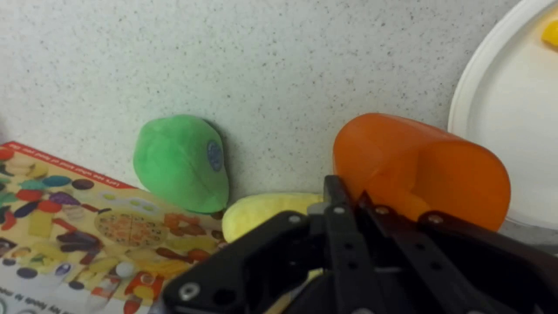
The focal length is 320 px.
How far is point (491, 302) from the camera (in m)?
0.075
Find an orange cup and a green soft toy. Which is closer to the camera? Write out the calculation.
Orange cup: pixel (419, 161), depth ~ 16.5 cm
Green soft toy: pixel (178, 163), depth ~ 20.9 cm
Depths: 16.5 < 20.9
Closer: orange cup
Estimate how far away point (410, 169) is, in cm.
16.7
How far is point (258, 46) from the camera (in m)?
0.220
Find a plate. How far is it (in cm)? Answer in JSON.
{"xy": [509, 109], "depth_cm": 21.2}
